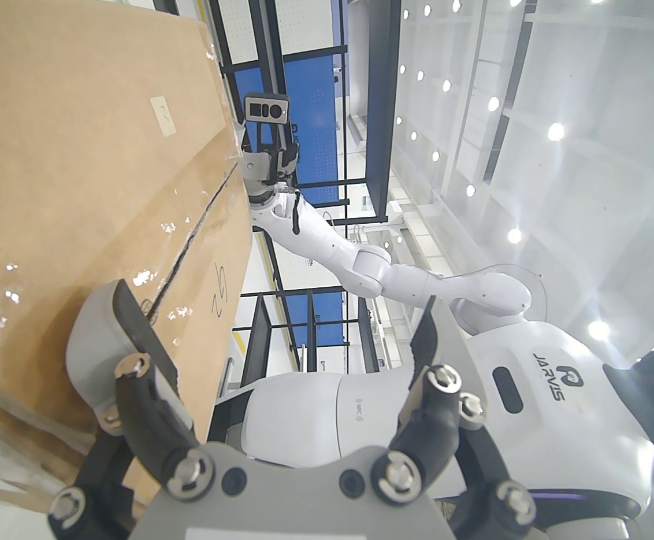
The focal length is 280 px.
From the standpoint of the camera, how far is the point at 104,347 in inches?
2.73

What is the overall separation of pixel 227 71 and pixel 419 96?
4637 millimetres

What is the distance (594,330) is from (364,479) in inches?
186.94

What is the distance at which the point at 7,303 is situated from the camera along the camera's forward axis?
0.058 meters

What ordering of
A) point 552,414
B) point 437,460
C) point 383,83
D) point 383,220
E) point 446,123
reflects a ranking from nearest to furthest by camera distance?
point 437,460 < point 552,414 < point 383,83 < point 383,220 < point 446,123

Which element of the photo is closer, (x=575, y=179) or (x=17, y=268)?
(x=17, y=268)

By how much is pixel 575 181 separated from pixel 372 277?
4.650m

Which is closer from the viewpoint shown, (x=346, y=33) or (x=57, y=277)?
(x=57, y=277)

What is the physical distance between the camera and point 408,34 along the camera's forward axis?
5.280 meters

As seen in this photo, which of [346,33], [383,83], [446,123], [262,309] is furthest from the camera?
[446,123]

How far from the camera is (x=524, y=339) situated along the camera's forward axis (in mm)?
446

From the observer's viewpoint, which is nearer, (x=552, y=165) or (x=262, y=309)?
(x=262, y=309)

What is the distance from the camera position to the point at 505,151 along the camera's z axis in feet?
15.269

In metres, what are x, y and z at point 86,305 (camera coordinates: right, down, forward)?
(-0.075, 0.011, 0.076)

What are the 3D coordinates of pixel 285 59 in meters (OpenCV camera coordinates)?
(-0.357, -1.844, 2.434)

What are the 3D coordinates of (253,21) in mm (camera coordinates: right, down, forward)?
(-181, -627, 685)

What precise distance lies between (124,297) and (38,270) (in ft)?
0.079

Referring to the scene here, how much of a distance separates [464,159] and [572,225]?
2.080m

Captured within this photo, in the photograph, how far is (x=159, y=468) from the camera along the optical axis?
0.055m

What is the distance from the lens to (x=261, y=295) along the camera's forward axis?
1.818 metres

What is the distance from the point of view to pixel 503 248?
4617 mm

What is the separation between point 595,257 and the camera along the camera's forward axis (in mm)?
3579

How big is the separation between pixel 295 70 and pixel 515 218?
12.583ft
